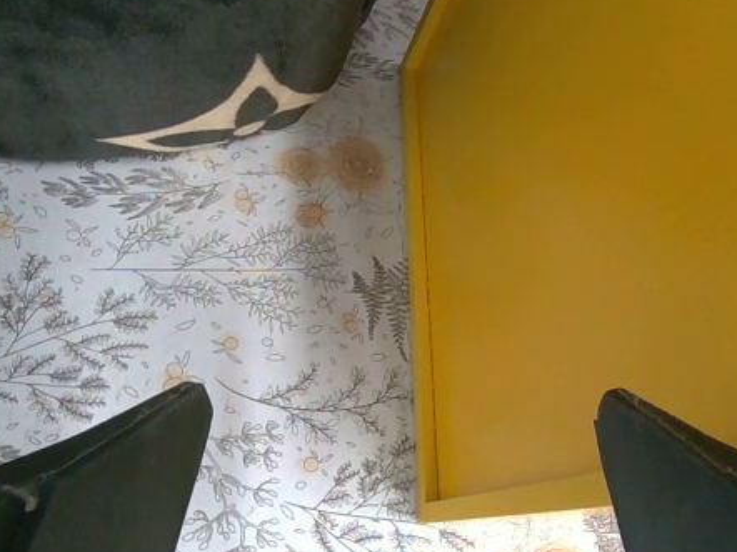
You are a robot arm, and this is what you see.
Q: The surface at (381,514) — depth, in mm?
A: ~390 millimetres
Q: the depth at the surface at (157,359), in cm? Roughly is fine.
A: ~39 centimetres
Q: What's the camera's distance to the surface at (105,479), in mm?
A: ~103 millimetres
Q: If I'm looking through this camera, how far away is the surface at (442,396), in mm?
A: ~389 millimetres
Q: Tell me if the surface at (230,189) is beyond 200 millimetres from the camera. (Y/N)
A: Y
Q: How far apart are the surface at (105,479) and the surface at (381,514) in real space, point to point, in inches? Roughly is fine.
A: ~12 inches
